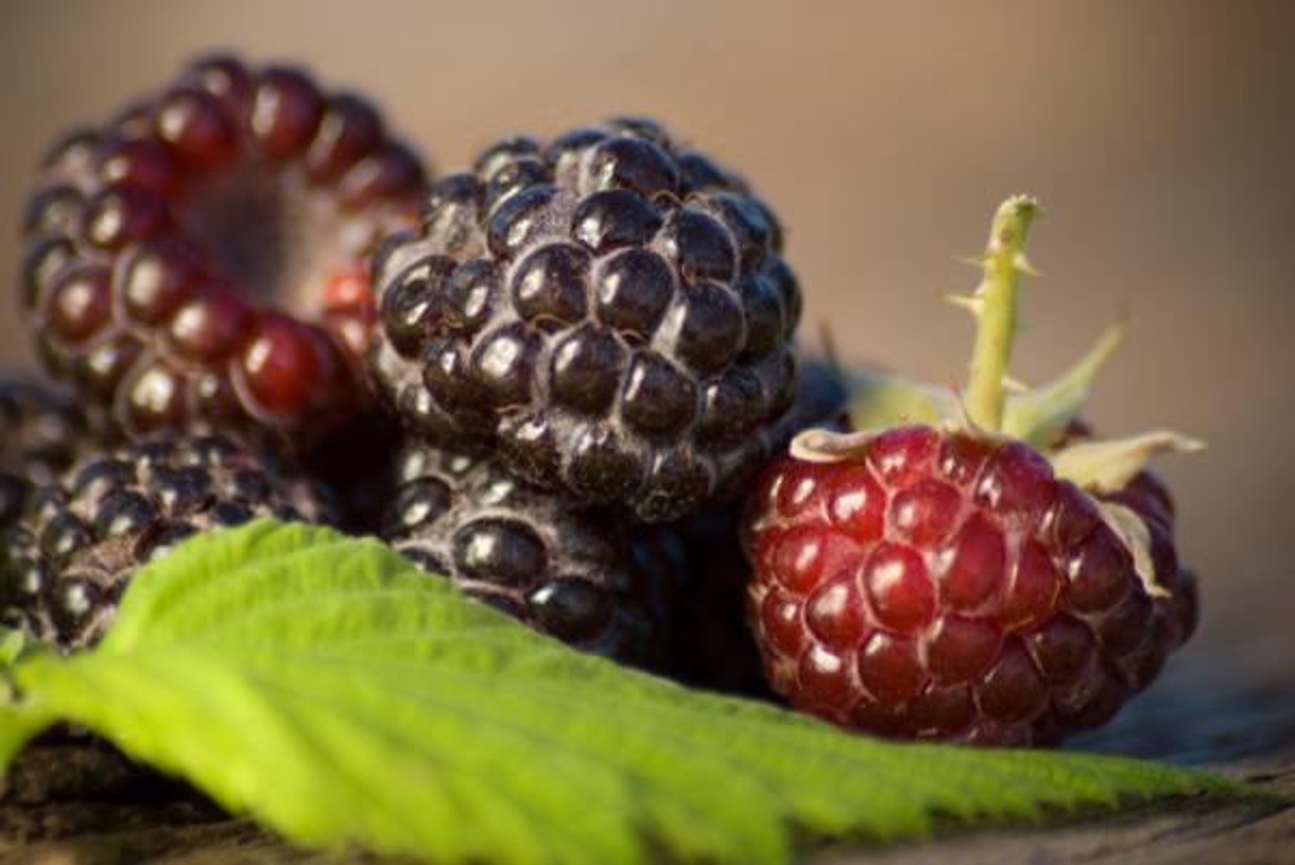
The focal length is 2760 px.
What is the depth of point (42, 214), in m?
0.108
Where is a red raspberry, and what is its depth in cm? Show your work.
Position in the image: (970, 551)
Edge pixels: (797, 706), (1116, 339)
Size in pixels = √((1116 - 797)² + (706 - 339)²) = 486 px
Real size ≈ 1.6 cm
Distance from the camera = focal length · real size / size in pixels = 2760 · 1.6 / 486 = 9.1 cm
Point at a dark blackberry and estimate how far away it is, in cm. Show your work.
Position in the image: (596, 318)
Edge pixels: (376, 257), (795, 374)
Size in pixels = √((795 - 376)² + (374 - 257)²) = 435 px
Real size ≈ 1.4 cm
Distance from the camera = focal length · real size / size in pixels = 2760 · 1.4 / 435 = 8.9 cm
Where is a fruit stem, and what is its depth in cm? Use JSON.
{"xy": [998, 311], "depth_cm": 9.3}
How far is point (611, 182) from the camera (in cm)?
9.3
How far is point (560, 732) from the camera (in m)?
0.077
